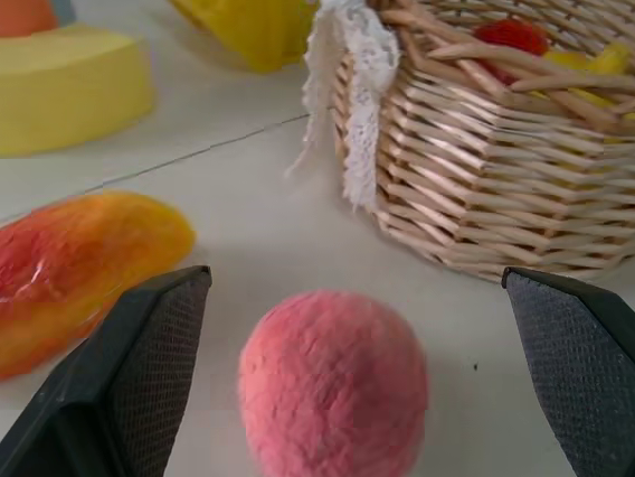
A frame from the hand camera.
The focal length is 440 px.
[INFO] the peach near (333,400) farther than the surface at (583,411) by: 3.6 cm.
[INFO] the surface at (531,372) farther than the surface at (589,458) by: 2.2 cm.
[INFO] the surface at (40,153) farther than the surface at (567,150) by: 11.6 cm.
